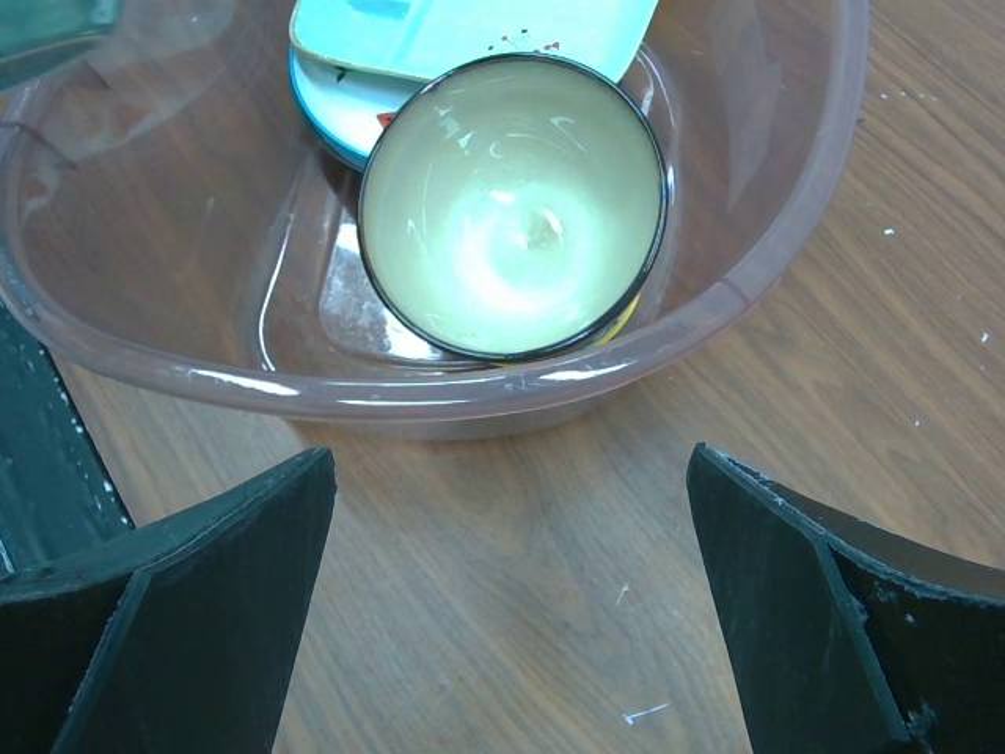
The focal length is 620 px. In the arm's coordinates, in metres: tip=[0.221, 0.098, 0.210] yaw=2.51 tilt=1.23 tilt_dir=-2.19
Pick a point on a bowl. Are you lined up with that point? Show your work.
Bowl: pixel (514, 215)
Going straight down, the gripper lands at: (519, 545)
Offset right in the picture ≈ -0.002 m
Offset up in the picture ≈ 0.150 m
Picture right, in the arm's axes = (cos(yaw), sin(yaw)) = (cos(2.51), sin(2.51)) = (-0.807, 0.590)
Picture up, in the arm's axes = (-sin(yaw), cos(yaw)) = (-0.590, -0.807)
Move = offset right × picture right + offset up × picture up = -0.002 × (-0.807, 0.590) + 0.150 × (-0.590, -0.807) = (-0.087, -0.122) m
Target = tip + move = (0.221, 0.098) + (-0.087, -0.122) = (0.134, -0.024) m
Length of the move = √((-0.087)² + (-0.122)²) = 0.150 m
Lined up (within 0.02 m)? 0.150 ≥ 0.02, so no
